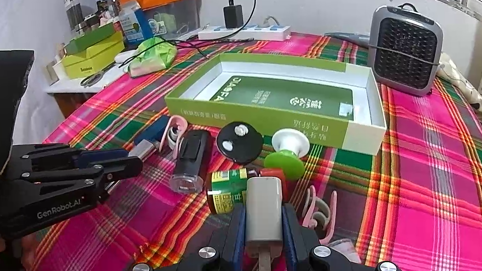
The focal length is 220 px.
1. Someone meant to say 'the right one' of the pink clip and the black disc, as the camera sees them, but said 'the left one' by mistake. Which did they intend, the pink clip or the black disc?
the pink clip
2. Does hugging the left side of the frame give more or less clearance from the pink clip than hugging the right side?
more
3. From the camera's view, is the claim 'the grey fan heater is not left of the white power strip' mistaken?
no
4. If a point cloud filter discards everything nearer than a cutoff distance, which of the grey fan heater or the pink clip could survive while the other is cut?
the grey fan heater
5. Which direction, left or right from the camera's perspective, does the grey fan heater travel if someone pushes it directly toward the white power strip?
left
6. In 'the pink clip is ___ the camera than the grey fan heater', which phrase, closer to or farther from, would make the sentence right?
closer to
